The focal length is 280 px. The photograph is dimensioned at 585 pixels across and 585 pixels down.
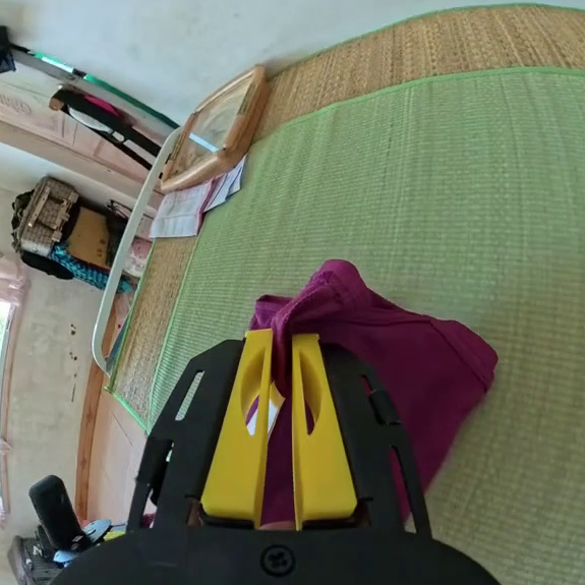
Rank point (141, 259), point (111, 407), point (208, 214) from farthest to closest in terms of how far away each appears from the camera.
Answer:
point (111, 407) > point (141, 259) > point (208, 214)

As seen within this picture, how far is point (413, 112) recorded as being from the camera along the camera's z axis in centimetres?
42.5

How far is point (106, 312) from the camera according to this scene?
2.881ft

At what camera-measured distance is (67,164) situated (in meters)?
1.581

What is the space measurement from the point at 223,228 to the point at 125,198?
1.861 m

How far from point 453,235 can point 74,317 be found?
3443mm

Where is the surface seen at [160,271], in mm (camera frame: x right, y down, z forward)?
(-422, -78, 858)

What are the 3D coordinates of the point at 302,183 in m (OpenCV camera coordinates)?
(0.021, -0.216, 0.549)

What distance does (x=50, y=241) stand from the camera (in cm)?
176.7

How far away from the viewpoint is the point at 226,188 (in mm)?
728

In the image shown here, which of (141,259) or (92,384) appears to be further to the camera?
(92,384)

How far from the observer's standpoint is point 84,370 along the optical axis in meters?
2.716

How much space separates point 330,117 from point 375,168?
21.3 cm

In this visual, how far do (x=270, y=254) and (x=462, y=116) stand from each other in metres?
0.417

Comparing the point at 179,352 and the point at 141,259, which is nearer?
the point at 179,352

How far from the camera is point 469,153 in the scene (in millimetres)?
345

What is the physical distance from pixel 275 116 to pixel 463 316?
0.694m

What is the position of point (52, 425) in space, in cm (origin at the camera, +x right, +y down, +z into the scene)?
(-289.1, 147.1, 239.4)

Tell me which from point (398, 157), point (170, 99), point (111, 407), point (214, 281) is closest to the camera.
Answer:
point (398, 157)

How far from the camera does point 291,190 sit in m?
0.563

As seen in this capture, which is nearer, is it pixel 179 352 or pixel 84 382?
pixel 179 352

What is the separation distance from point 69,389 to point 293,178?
11.643 feet

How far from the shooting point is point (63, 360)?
8.254 feet
